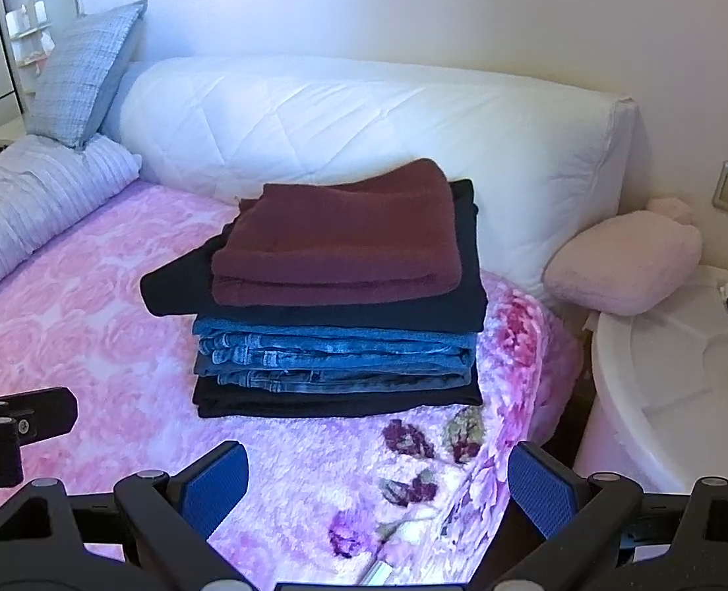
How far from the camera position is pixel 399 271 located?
15.26 inches

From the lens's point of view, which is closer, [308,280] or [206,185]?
[308,280]

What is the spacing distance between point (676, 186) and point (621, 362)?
250 millimetres

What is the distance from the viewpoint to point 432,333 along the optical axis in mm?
397

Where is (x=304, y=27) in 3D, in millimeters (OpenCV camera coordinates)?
(-90, -404, 664)

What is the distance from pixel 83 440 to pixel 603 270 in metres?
0.564

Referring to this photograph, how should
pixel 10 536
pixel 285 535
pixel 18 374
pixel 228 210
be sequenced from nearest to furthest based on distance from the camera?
pixel 10 536 → pixel 285 535 → pixel 18 374 → pixel 228 210

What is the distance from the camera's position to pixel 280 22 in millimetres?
678

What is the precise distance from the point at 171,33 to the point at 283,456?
79.6 cm

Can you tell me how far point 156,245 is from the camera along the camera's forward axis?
687 millimetres

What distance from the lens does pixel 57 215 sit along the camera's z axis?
2.350 ft

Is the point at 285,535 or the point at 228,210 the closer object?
the point at 285,535

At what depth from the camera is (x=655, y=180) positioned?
0.512 m

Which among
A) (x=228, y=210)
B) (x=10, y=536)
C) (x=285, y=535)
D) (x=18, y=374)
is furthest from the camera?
(x=228, y=210)

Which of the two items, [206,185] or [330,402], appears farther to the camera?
[206,185]

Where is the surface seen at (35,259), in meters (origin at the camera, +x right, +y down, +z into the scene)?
(-0.562, -0.076, 0.718)

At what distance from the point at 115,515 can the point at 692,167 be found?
614mm

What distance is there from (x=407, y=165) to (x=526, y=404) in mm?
278

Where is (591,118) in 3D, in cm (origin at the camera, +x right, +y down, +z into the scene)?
(23.6, -19.3, 46.5)

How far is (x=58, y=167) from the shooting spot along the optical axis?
70.9 centimetres

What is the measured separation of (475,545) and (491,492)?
2.11 inches

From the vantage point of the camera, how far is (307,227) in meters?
0.430

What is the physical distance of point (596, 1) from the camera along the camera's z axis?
44.1 centimetres
